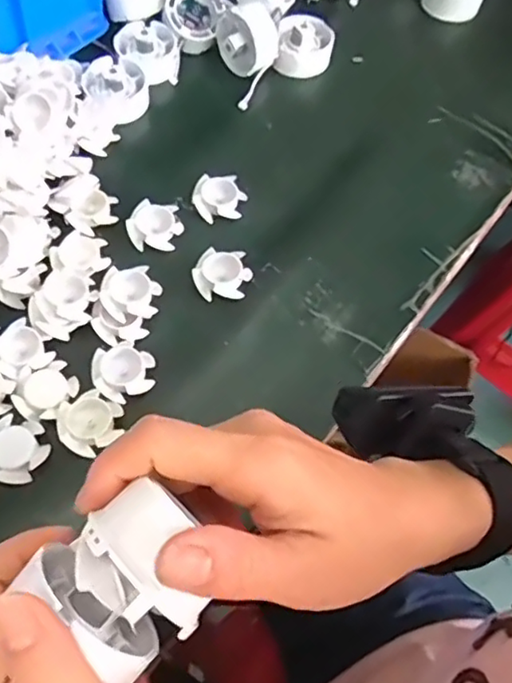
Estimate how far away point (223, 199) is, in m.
0.458
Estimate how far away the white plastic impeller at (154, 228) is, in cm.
44.6
